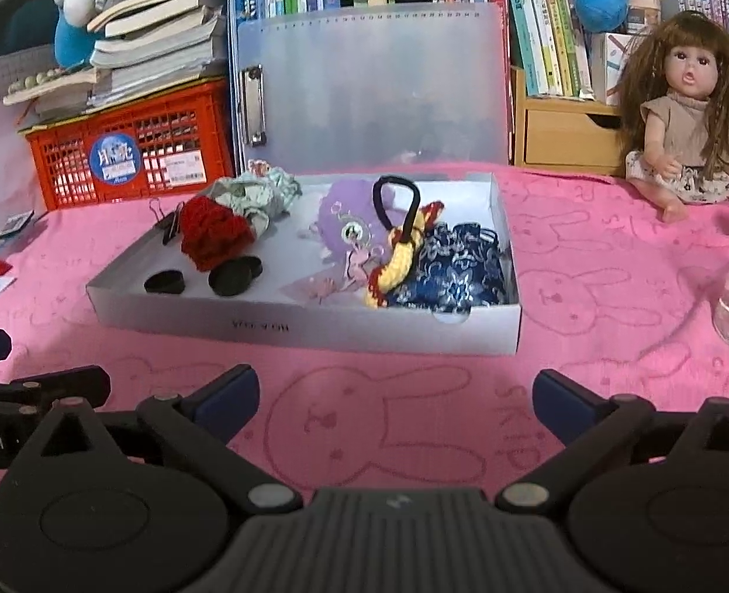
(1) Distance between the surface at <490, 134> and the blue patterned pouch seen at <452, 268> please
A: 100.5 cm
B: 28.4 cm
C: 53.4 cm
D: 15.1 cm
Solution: B: 28.4 cm
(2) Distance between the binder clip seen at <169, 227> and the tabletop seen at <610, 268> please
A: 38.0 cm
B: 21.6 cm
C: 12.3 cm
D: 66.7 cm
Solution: A: 38.0 cm
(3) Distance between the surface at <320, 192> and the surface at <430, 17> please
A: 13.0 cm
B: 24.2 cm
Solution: B: 24.2 cm
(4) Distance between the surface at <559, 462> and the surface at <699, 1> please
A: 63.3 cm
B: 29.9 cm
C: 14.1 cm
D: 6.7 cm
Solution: A: 63.3 cm
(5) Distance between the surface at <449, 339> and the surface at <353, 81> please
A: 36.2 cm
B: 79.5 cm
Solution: A: 36.2 cm
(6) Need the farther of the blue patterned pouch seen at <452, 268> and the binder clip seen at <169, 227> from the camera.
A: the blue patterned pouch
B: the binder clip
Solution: B: the binder clip
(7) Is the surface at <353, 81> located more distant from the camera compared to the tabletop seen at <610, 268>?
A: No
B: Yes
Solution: B: Yes
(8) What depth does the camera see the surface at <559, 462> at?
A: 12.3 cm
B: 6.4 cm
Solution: B: 6.4 cm
